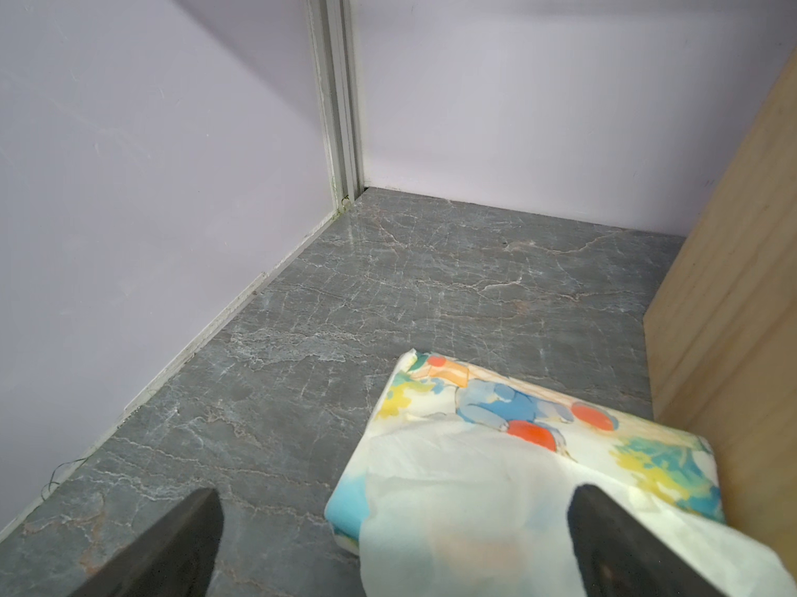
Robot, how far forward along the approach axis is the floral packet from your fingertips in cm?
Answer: 4.5 centimeters
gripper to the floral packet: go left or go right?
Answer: Right
